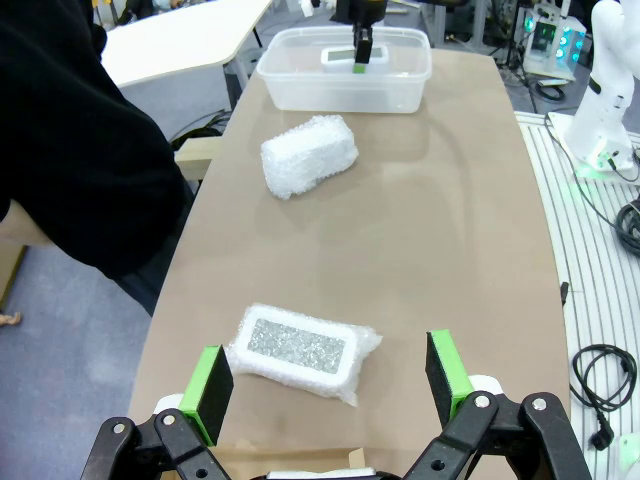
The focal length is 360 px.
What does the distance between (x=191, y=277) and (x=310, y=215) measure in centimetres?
20.8

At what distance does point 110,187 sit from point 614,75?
1.012m

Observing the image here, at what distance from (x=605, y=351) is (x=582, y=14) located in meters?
2.935

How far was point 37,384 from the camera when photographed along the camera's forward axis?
138.5cm

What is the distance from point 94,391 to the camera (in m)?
1.357

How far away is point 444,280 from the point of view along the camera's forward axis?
485 mm

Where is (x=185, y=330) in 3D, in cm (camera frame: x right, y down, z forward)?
(-19.6, 12.0, 48.6)

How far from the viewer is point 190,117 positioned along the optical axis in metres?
2.213

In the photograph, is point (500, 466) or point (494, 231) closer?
point (500, 466)

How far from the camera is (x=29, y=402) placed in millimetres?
1331

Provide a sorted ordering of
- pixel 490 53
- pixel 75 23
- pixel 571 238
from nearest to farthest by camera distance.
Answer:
pixel 75 23 < pixel 571 238 < pixel 490 53

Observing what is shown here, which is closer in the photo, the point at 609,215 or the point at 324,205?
the point at 324,205

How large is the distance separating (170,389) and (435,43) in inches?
100.07

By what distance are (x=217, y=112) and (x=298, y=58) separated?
5.350ft

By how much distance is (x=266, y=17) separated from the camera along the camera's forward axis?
2990mm

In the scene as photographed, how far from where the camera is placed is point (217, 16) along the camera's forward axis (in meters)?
1.088

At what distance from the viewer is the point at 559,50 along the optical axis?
1988 mm

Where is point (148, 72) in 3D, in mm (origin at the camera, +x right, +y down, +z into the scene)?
(-523, -522, 921)

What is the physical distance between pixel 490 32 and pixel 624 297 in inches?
87.10

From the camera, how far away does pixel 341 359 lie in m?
0.393

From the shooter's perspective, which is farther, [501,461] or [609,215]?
[609,215]

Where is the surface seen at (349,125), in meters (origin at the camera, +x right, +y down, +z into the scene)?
(0.051, -0.230, 0.667)

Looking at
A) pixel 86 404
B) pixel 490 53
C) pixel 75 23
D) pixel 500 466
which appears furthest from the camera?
pixel 490 53
